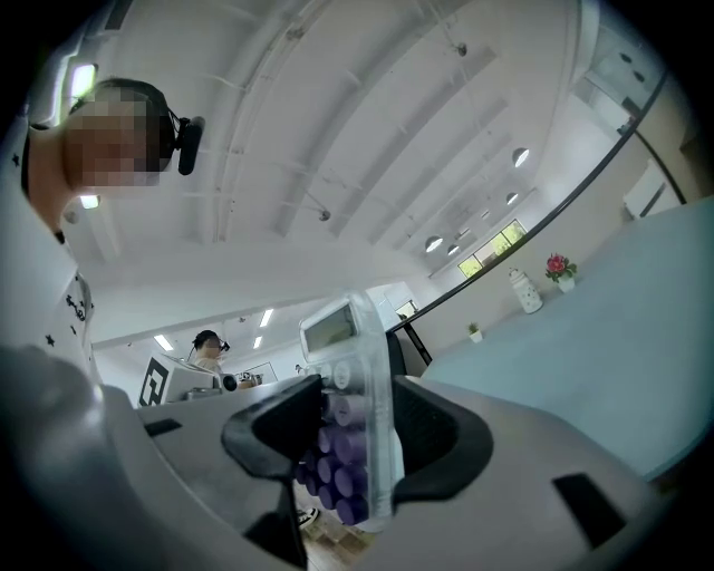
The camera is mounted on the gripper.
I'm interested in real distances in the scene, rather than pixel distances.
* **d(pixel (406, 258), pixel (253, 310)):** 5.2 m
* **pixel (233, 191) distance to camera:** 1.6 m
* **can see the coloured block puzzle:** Nope
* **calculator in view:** Yep
